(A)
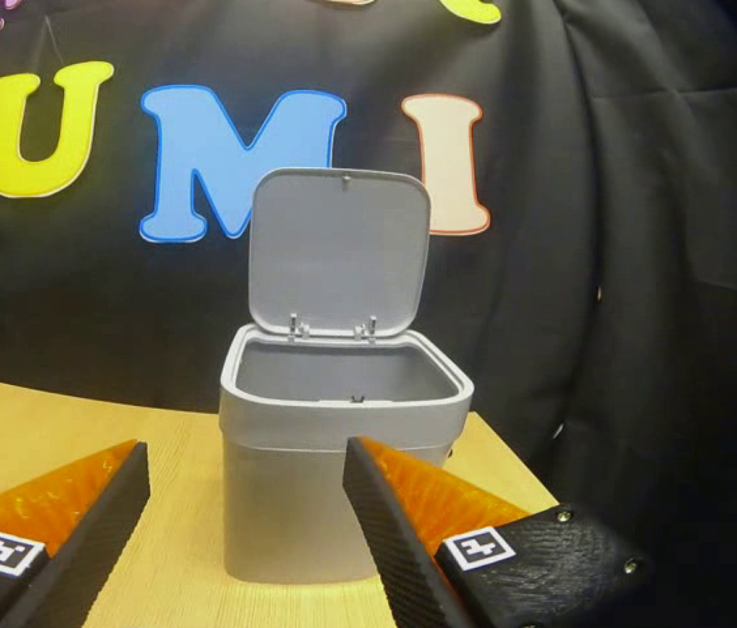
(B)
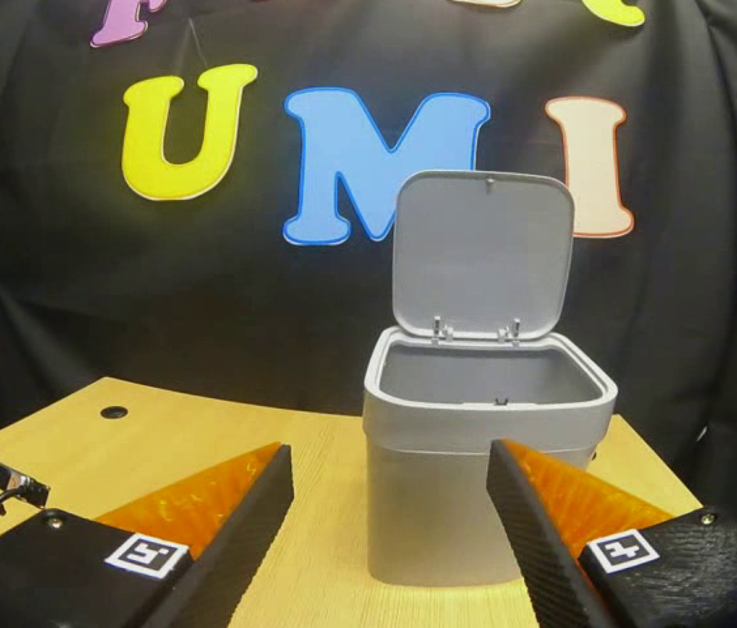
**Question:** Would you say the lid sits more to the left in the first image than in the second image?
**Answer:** yes

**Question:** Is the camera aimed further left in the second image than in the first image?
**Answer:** yes

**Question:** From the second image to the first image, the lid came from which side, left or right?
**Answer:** right

